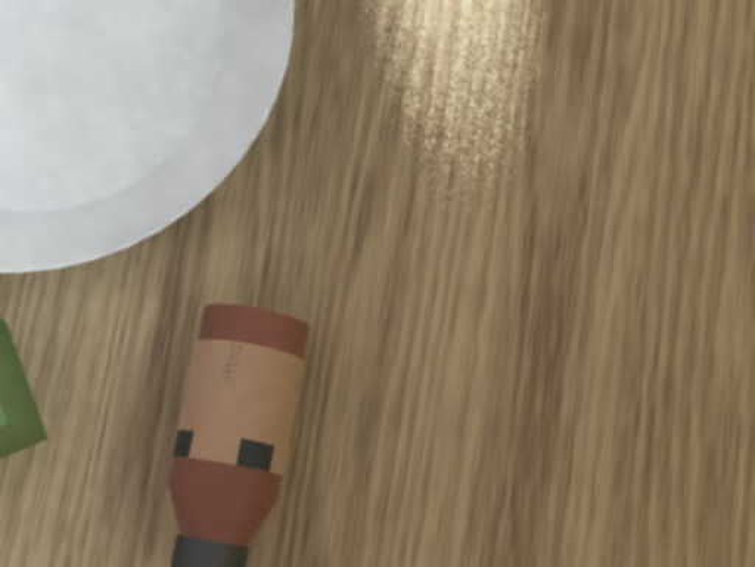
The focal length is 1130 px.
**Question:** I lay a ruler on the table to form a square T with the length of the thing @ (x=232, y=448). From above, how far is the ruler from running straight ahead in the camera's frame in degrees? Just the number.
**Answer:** 80

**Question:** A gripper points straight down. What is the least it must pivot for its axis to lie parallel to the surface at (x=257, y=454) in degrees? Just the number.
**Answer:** 54

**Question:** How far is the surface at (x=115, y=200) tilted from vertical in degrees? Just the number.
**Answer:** 53

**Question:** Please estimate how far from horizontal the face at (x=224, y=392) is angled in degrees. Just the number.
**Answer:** 9

